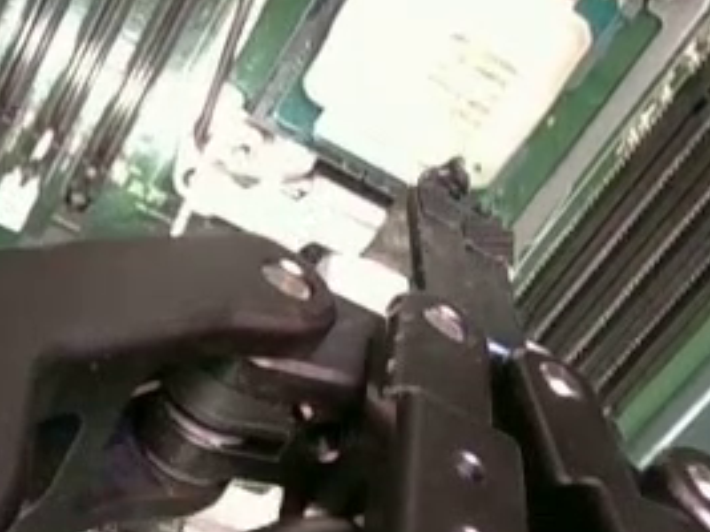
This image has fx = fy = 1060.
Q: Distance from the surface at (554, 301) to the surface at (581, 190)? Use a full sentence.
A: The surface at (554, 301) lies at a distance from the surface at (581, 190) of about 2.6 cm.
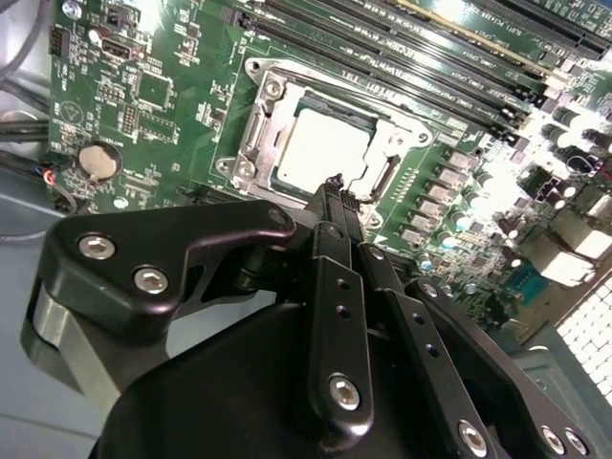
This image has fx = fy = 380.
Q: Distance from the surface at (506, 19) to the surface at (85, 192)? Use a full sentence.
A: The surface at (506, 19) lies at a distance from the surface at (85, 192) of about 24.1 cm.
